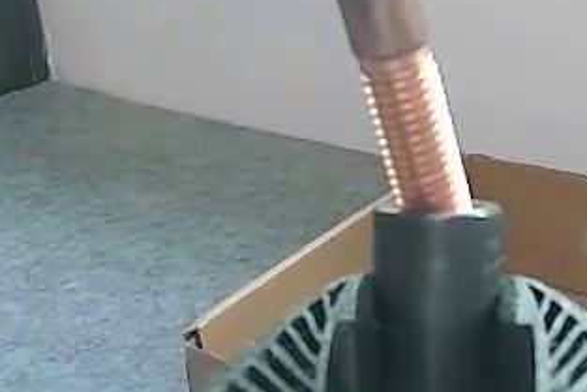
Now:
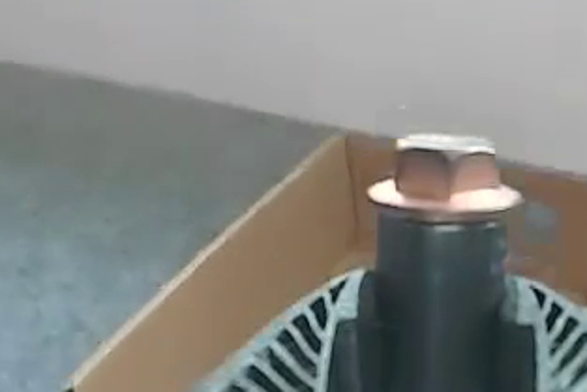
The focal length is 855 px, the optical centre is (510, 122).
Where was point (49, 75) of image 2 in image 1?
[188, 118]
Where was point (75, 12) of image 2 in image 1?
[220, 56]
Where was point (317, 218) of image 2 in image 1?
hidden
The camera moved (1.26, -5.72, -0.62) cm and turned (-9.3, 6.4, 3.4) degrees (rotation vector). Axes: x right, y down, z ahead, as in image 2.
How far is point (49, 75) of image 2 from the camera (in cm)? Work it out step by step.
Match in image 1: (188, 118)
Lens distortion: small
With the camera's turn undone = (188, 118) rotated by (9.3, -6.4, -3.4) degrees = (65, -3)
Parallax in y = -3 - 75 = -78 px
Pixels from centre = -3 - 122 = -125 px
Depth = (focal length · move down - pixels from centre · move ahead) / parallax = (855 · (-5.72) - (-125) · (-0.62)) / (-78) = (-4890.6 - 77.5) / (-78) = -4968.1 / (-78) = 63.7 cm
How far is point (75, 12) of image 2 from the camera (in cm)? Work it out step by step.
Match in image 1: (220, 56)
Lens distortion: small
With the camera's turn undone = (220, 56) rotated by (9.3, -6.4, -3.4) degrees = (92, -71)
Parallax in y = -71 - 12 = -83 px
Pixels from centre = -71 - 122 = -193 px
Depth = (focal length · move down - pixels from centre · move ahead) / parallax = (855 · (-5.72) - (-193) · (-0.62)) / (-83) = (-4890.6 - 119.66) / (-83) = -5010.26 / (-83) = 60.4 cm
